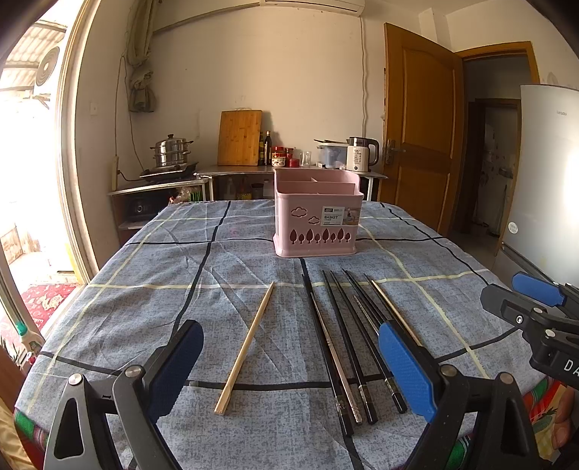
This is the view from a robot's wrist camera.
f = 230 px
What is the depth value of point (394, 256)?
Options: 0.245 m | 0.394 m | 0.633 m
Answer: 0.394 m
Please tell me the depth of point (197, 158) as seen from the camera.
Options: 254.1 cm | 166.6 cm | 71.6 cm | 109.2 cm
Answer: 166.6 cm
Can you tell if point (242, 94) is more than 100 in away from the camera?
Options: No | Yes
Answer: No
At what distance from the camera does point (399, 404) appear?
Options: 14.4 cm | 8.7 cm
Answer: 14.4 cm
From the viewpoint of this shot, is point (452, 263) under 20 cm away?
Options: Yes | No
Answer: No
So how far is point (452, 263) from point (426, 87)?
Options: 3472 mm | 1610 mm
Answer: 1610 mm
